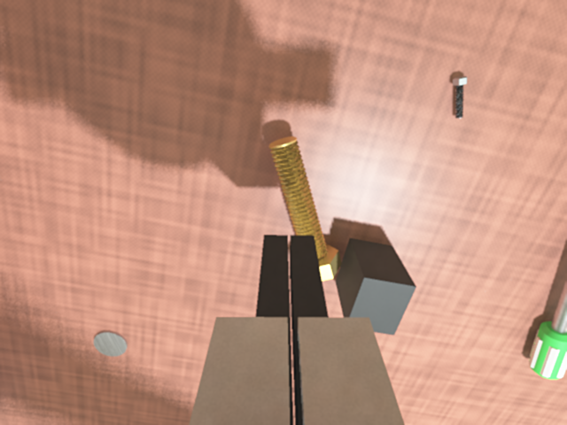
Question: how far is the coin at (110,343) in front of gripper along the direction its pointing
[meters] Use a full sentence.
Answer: Along where the gripper points, the separation between its tips and the coin at (110,343) is 0.051 m.

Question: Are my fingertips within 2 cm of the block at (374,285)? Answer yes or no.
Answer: No.

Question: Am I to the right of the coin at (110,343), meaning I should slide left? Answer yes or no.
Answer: Yes.

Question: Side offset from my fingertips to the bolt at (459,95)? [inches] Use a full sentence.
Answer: The horizontal offset in the image from the tool tip to the bolt at (459,95) is 3.5 in right.

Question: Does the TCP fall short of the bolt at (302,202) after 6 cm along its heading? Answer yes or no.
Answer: No.

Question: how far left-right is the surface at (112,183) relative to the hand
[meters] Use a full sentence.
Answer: Measured sideways from the fingers, the position of the surface at (112,183) is 0.104 m left.

